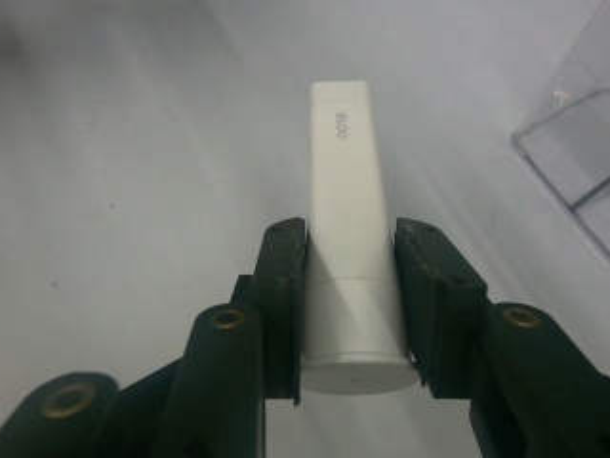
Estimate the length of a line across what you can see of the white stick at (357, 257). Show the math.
True size ~ 7.5 cm
Opposite edges: (357, 81), (357, 394)
Size in pixels = 394 - 81 = 313 px
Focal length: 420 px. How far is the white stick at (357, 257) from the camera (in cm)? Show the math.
Distance = focal length * true size / size in pixels = 420 * 7.5 / 313 = 10.1 cm
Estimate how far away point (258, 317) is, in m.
0.068
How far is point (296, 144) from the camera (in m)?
0.196
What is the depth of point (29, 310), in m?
0.177
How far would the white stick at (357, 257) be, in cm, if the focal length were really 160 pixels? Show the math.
Distance = focal length * true size / size in pixels = 160 * 7.5 / 313 = 3.8 cm
